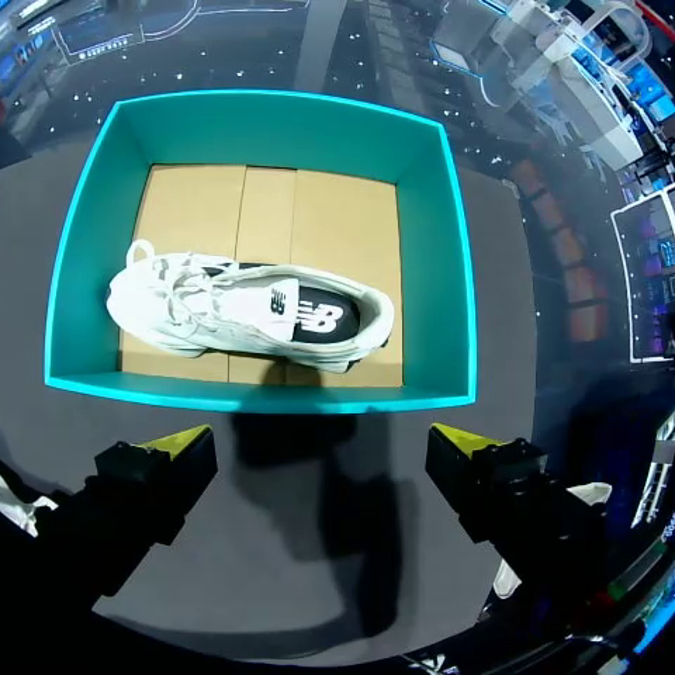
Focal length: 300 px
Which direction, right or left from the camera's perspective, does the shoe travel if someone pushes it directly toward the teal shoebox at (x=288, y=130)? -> Right
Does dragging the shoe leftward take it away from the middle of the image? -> Yes
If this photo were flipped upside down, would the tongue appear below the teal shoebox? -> No
